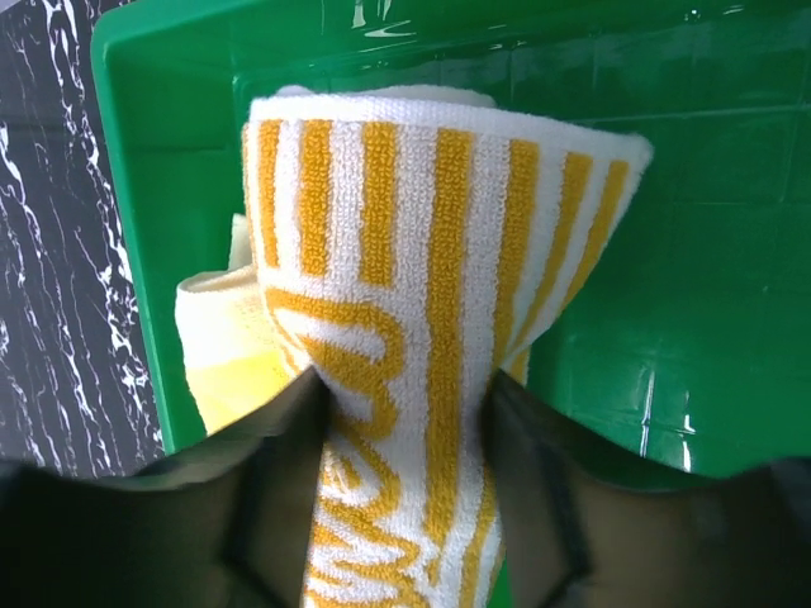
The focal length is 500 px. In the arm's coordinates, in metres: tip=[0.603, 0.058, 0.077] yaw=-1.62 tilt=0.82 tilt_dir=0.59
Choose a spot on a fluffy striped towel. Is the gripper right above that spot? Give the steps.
Fluffy striped towel: at (426, 228)
Spot straight below the gripper: (404, 374)
Error right in the image ≈ 0.024 m
Error up in the image ≈ 0.046 m
Image right, in the arm's axes = (cos(yaw), sin(yaw)) = (cos(-1.62), sin(-1.62)) = (-0.049, -0.999)
Image up, in the arm's axes = (-sin(yaw), cos(yaw)) = (0.999, -0.049)
Move = error right · image right + error up · image up = 0.024 · (-0.049, -0.999) + 0.046 · (0.999, -0.049) = (0.045, -0.026) m
New position = tip + move = (0.603, 0.058) + (0.045, -0.026) = (0.648, 0.032) m
Length of the move = √(0.045² + (-0.026)²) = 0.052 m
Lined up (within 0.02 m)? 0.052 ≥ 0.02, so no
